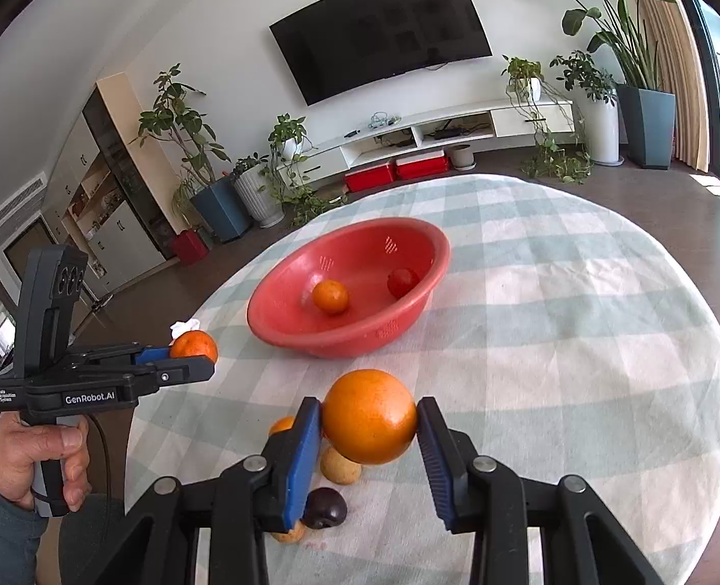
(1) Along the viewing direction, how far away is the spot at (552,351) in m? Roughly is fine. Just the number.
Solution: 0.20
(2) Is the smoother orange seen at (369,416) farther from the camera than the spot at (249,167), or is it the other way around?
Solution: spot at (249,167)
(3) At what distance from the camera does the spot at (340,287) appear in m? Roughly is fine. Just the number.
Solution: 0.32
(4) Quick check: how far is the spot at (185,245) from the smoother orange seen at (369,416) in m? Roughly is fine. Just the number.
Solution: 3.01
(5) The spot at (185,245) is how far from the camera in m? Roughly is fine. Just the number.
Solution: 2.58
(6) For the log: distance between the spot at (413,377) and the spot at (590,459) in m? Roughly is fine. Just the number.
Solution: 0.14
